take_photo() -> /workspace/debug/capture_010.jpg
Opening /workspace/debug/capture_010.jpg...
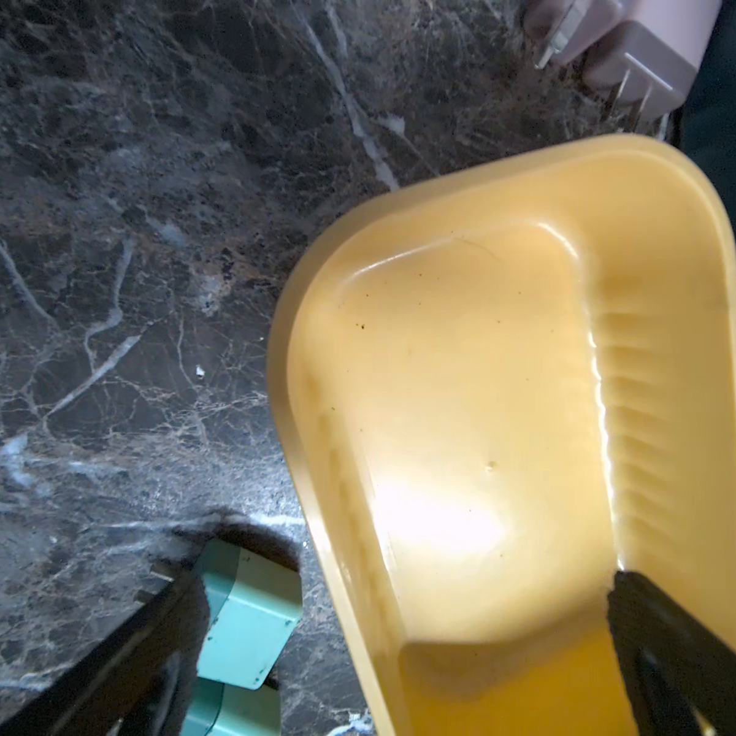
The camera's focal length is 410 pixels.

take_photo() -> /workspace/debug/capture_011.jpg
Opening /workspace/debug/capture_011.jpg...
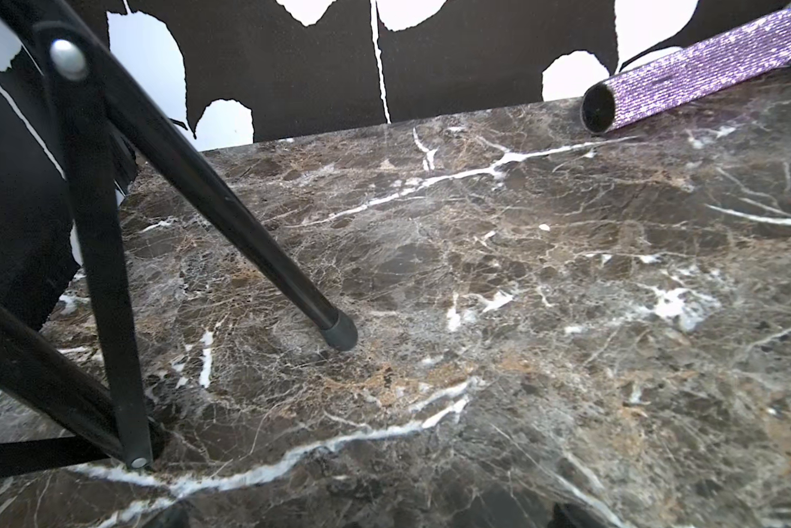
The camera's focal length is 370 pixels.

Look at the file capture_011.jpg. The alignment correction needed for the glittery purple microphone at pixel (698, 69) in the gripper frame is 26.9 cm to the right and 12.0 cm up.
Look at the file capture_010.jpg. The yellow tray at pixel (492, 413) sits 11.7 cm from the gripper's fingertips.
